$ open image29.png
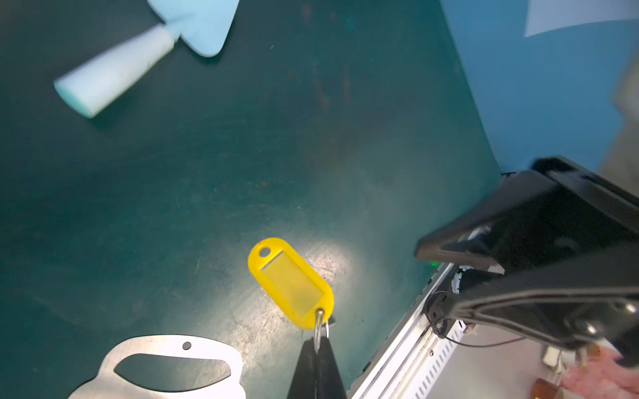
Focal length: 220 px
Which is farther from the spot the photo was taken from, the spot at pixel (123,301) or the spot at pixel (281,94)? Looks like the spot at pixel (281,94).
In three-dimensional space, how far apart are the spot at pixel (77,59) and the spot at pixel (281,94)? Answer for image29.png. Best guess: 179 mm.
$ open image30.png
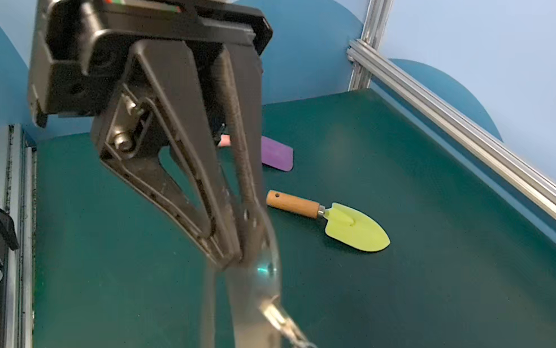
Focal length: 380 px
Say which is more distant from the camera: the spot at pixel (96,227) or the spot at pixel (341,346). I think the spot at pixel (96,227).
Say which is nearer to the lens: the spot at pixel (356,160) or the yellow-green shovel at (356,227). The nearer one is the yellow-green shovel at (356,227).
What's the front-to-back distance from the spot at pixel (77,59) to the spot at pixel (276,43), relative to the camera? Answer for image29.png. Looks like 76 mm.
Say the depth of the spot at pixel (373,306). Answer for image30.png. Close to 478 mm.
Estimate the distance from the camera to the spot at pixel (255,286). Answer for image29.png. Its depth is about 257 mm.
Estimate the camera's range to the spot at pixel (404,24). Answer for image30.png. It's about 813 mm away.
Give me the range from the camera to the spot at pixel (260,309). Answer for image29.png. 259 mm.
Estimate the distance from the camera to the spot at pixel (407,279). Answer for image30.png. Approximately 515 mm.
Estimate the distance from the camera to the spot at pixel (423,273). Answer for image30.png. Depth: 527 mm.
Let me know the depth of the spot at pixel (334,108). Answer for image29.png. It's 303 mm away.
